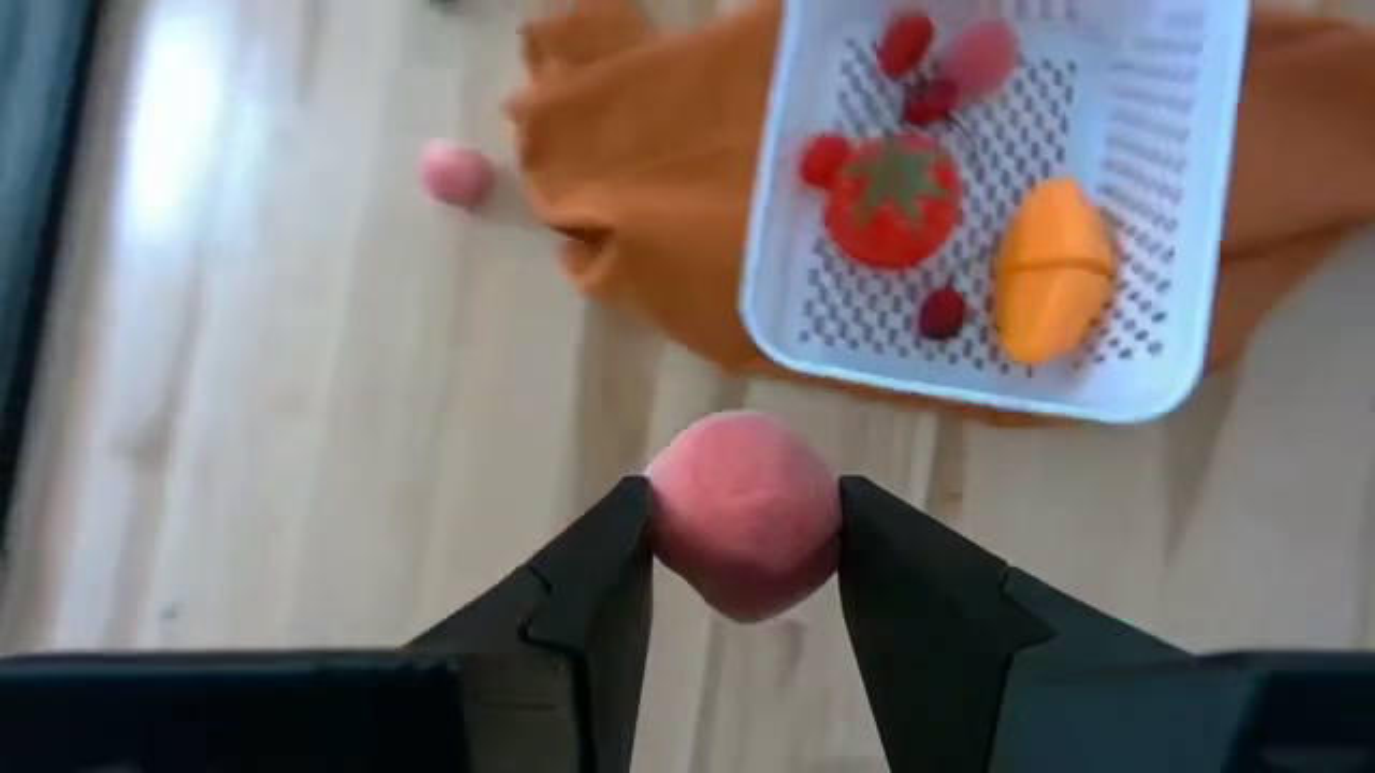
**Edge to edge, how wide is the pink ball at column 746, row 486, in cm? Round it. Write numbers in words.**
Three centimetres

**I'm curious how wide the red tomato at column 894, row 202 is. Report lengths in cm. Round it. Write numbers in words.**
Five centimetres

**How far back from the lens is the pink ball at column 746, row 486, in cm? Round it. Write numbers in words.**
Ten centimetres

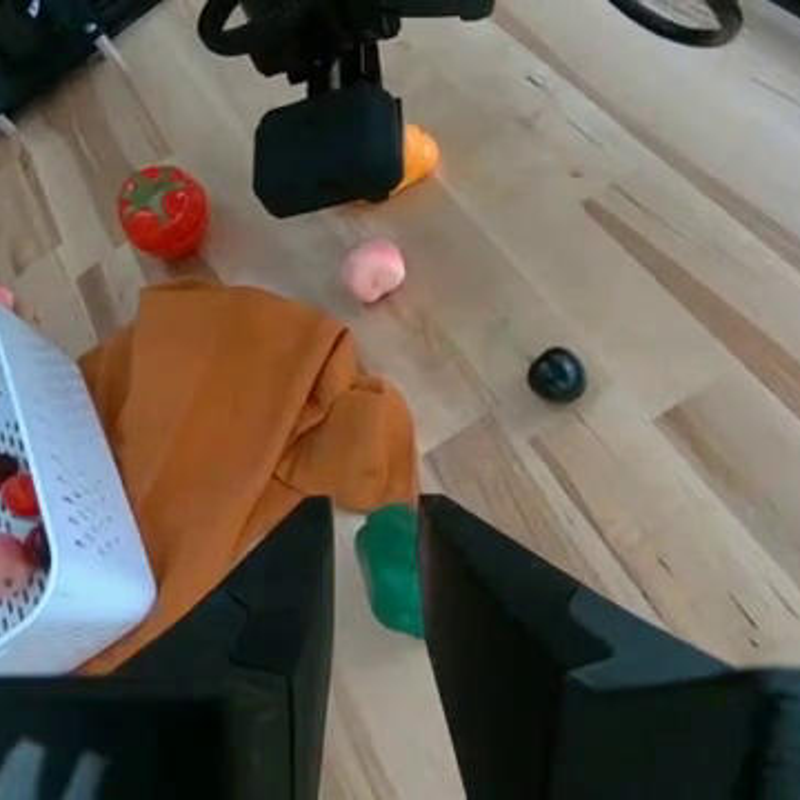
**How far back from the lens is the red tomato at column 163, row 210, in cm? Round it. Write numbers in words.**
Forty-two centimetres

